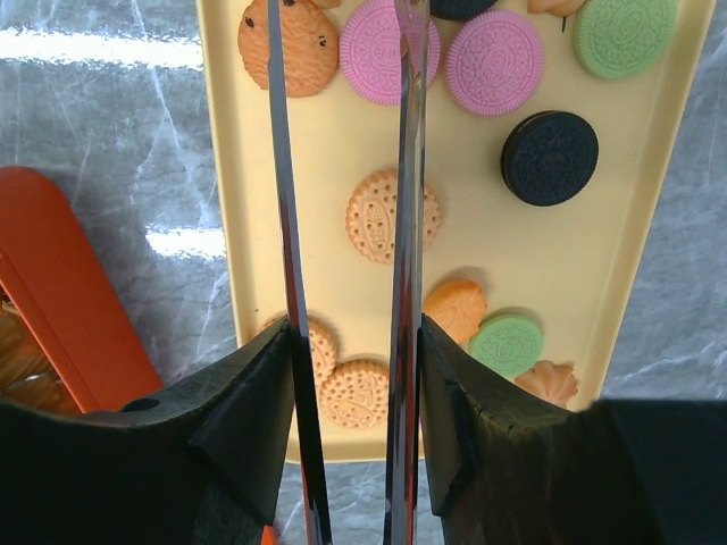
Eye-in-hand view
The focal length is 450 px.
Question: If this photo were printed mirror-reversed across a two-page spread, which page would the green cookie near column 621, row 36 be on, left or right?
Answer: Left

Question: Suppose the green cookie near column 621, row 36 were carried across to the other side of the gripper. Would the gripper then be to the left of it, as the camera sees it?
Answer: No

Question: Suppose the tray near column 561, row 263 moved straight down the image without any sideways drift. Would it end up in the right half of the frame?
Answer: Yes

